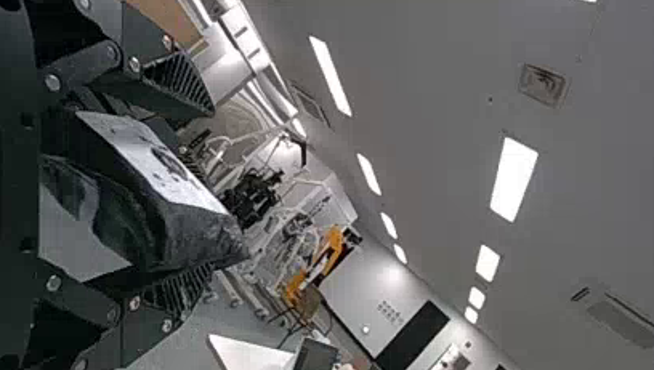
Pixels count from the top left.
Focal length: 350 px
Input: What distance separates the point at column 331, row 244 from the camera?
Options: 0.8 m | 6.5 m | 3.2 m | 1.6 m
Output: 6.5 m
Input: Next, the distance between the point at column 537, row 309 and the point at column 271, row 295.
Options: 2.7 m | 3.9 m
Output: 3.9 m
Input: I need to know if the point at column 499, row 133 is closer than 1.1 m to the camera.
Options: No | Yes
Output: No
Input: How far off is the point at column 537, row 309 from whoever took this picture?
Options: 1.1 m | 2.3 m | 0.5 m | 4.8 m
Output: 4.8 m
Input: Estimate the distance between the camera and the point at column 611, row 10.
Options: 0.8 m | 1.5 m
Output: 1.5 m
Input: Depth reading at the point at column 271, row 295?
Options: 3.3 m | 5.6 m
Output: 5.6 m
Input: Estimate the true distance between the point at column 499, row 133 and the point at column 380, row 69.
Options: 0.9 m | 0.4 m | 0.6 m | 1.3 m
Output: 1.3 m
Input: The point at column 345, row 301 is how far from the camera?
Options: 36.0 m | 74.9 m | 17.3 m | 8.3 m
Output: 8.3 m
